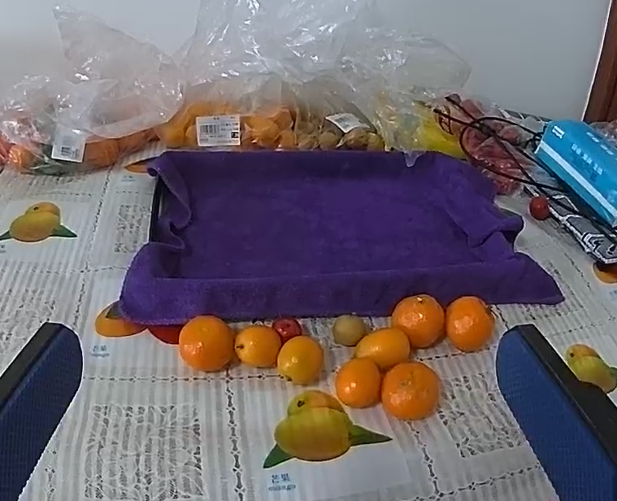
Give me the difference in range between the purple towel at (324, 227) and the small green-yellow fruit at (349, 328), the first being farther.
Approx. 117 mm.
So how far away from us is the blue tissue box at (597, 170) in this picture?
Approx. 533 mm.
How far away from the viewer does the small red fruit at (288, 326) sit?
Approx. 383 mm.
